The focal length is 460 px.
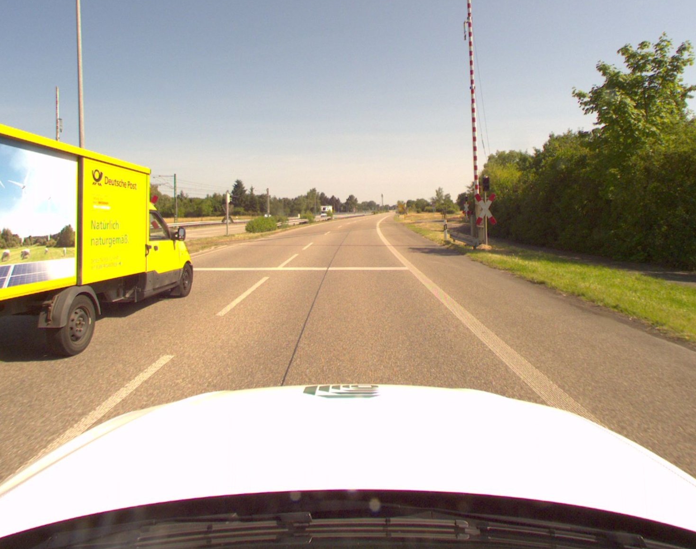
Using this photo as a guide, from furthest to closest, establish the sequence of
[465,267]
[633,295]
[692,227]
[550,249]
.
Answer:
1. [550,249]
2. [692,227]
3. [465,267]
4. [633,295]

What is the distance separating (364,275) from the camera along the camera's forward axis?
11107 millimetres

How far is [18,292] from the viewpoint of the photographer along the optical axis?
4061mm

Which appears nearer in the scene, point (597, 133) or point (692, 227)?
point (692, 227)

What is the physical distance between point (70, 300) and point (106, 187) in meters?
1.41

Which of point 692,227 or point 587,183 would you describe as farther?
point 587,183

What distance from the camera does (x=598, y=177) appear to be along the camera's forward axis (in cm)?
1642

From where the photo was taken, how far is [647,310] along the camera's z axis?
702 cm

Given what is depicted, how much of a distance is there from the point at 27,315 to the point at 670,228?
57.0ft

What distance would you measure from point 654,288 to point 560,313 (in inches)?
180

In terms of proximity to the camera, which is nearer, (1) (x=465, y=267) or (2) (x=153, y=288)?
(2) (x=153, y=288)

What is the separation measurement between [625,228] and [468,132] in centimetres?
683

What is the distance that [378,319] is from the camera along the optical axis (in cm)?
675

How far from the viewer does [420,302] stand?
314 inches

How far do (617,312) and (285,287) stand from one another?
5819 millimetres

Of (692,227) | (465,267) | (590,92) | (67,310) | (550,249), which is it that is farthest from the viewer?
(550,249)

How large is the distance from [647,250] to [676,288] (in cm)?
650

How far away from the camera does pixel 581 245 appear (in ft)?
60.9

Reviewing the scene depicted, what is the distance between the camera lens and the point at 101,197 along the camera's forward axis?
17.4 feet

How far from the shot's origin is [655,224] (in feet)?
51.2

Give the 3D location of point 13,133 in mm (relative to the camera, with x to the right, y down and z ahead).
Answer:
(-2903, -1201, 3778)

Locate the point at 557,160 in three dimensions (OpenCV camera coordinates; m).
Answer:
(9.69, -5.23, 21.10)

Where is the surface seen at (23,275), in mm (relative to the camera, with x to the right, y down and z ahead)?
(-2936, 4, 4121)
